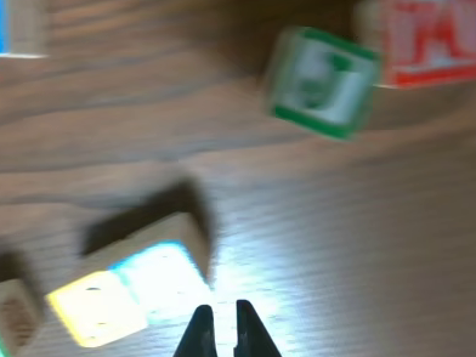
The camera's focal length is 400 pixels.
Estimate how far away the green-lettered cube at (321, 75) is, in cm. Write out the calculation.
Physical size ≈ 2.9 cm
Edges: (303, 125), (336, 38)
Apparent size = √((336 - 303)² + (125 - 38)²) = 93 px
Distance = focal length × physical size / apparent size = 400 × 2.9 / 93 = 12.5 cm
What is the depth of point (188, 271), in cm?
15.3
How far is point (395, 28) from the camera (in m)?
0.12
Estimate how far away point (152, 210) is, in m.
0.18
